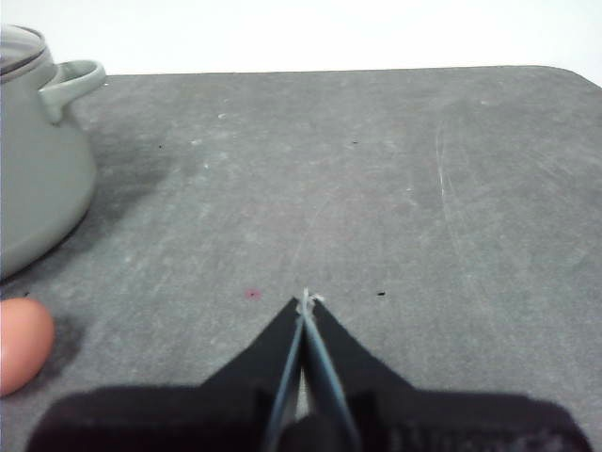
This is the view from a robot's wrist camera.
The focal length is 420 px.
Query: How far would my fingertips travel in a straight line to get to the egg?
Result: approx. 182 millimetres
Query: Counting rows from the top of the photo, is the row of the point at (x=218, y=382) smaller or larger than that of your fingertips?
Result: larger
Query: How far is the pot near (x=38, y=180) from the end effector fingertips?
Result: approx. 247 millimetres
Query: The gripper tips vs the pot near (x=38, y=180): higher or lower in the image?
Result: lower
